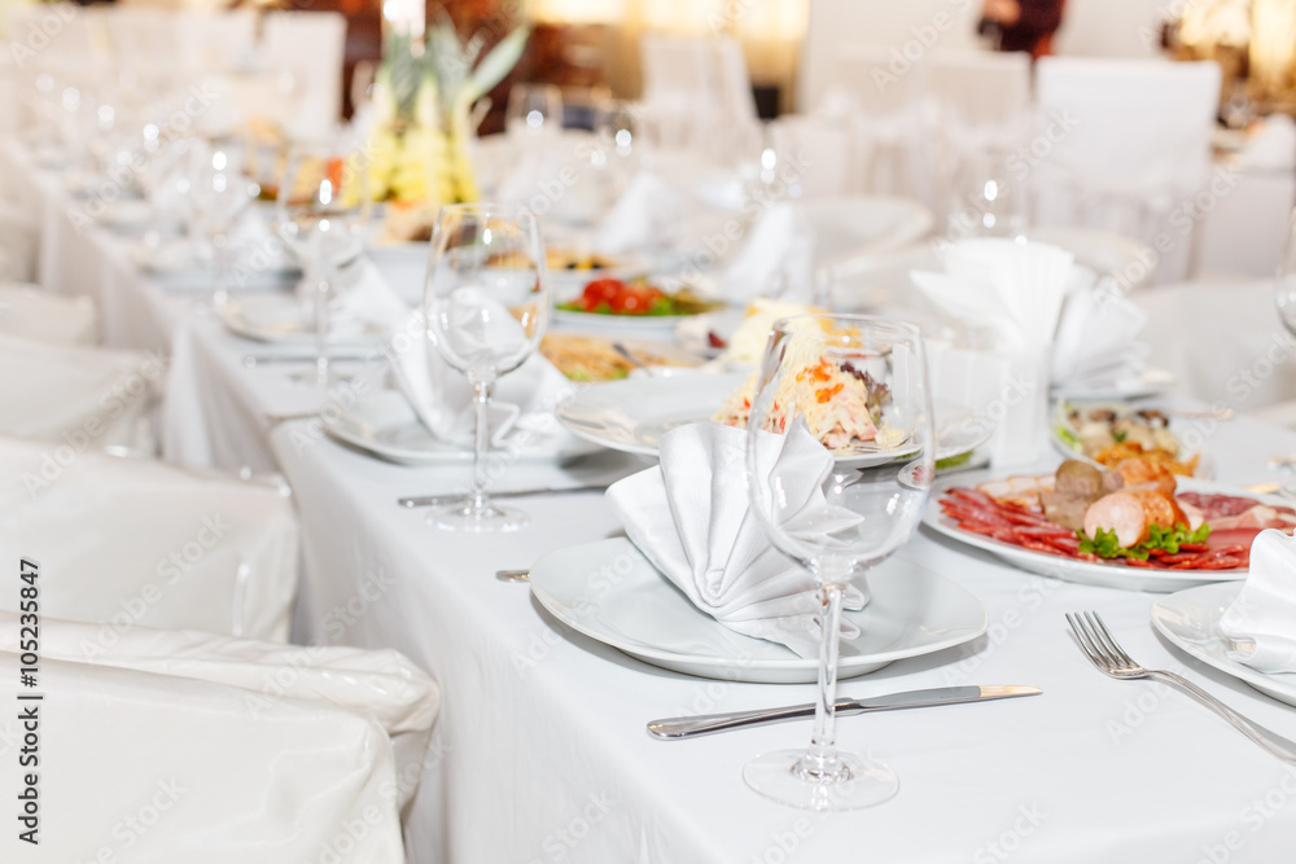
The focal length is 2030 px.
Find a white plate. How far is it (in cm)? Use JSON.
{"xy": [726, 654], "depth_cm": 104.9}
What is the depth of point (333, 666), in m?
1.170
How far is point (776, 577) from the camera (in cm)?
107.4
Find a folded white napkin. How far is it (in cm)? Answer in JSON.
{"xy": [730, 534], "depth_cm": 108.9}
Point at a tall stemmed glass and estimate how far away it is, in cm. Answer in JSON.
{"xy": [853, 494], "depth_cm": 93.3}
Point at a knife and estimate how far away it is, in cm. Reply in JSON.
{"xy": [843, 707], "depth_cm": 101.8}
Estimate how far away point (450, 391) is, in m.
1.472
